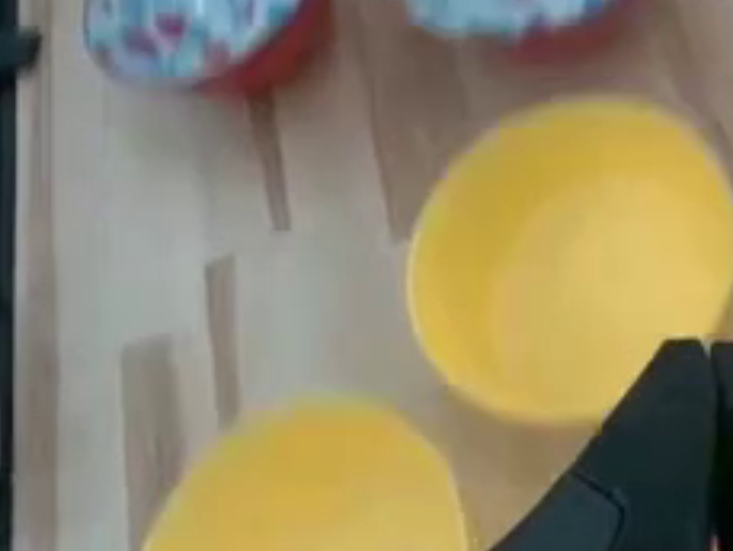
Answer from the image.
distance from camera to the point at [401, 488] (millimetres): 385
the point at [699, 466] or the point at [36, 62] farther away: point at [36, 62]
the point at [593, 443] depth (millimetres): 79
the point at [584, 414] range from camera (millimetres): 351
